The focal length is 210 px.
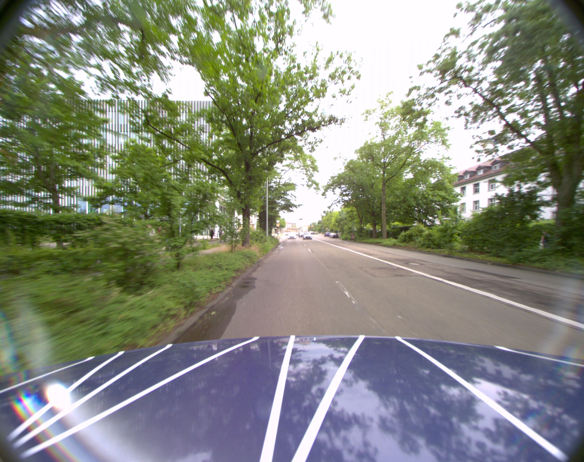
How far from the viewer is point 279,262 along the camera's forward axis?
11.2 metres

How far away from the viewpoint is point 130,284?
4.51 m

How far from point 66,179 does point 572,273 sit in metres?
25.2

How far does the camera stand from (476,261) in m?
11.5

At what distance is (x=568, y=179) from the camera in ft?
29.4

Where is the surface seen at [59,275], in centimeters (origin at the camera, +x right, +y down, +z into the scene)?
(-711, 128, 623)

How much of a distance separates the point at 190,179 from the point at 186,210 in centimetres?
112

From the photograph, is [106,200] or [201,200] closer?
[201,200]

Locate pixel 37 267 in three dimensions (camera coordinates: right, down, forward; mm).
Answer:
(-7398, 997, 5926)

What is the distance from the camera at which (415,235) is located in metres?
19.4

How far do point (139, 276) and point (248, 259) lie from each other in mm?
5644

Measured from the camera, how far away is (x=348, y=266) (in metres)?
8.98

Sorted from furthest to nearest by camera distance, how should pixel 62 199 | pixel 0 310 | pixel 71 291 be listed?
pixel 62 199, pixel 71 291, pixel 0 310

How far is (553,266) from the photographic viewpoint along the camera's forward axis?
8.39m

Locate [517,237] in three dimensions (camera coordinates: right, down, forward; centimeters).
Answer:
(1207, 25, 1105)

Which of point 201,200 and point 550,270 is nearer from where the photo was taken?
point 201,200

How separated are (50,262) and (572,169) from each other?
19.9m

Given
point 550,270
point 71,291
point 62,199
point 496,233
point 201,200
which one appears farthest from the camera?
point 62,199

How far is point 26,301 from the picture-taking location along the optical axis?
294 centimetres

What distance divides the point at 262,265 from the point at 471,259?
12087 millimetres

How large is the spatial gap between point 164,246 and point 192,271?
40.7 inches

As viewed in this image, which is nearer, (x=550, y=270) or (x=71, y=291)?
(x=71, y=291)

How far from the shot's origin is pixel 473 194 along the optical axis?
39148 mm
